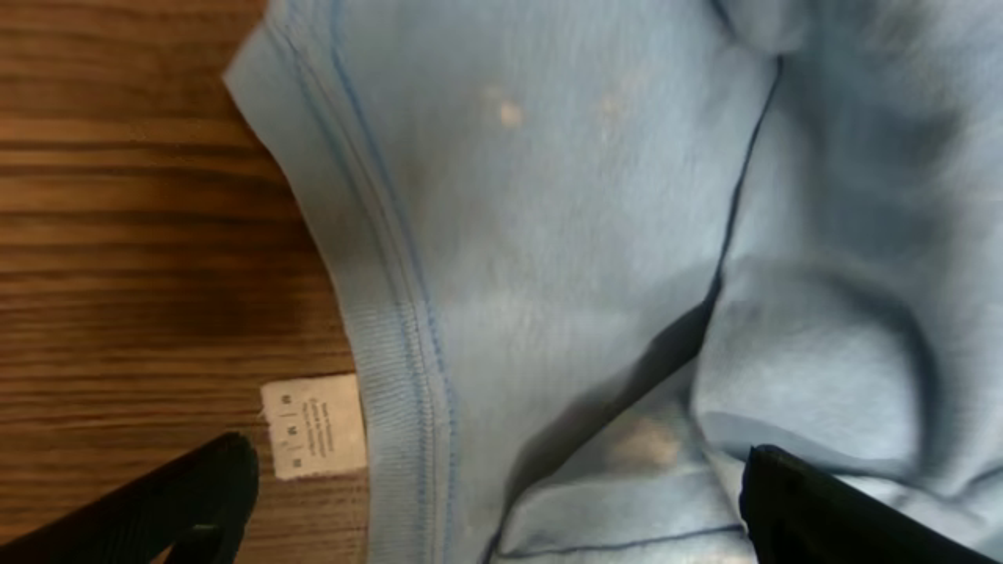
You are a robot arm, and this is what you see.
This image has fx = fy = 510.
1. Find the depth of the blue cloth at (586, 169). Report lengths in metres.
It's 0.12 metres away.
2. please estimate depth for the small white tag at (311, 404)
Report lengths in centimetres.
Its depth is about 13 centimetres.
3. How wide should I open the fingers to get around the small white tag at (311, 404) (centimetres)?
roughly 2 centimetres
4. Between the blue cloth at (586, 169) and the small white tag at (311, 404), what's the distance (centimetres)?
Best guess: 9 centimetres.
